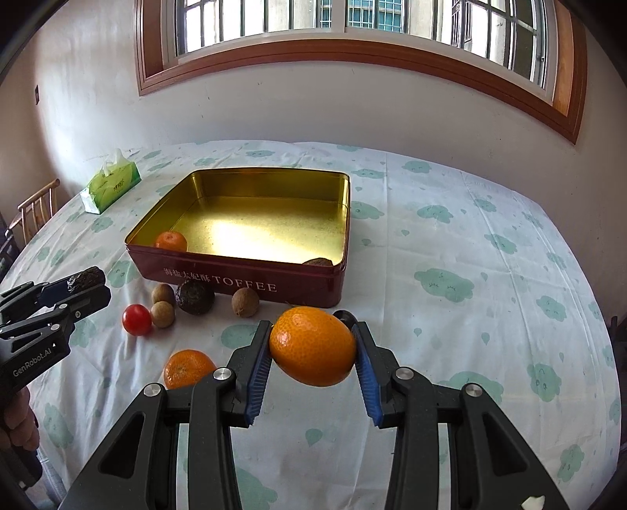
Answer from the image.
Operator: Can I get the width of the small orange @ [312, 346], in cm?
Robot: 3.8 cm
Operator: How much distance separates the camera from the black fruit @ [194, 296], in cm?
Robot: 19.6 cm
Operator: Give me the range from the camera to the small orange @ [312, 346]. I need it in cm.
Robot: 9.3 cm
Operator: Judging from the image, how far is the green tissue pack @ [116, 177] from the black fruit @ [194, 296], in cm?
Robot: 41.6 cm
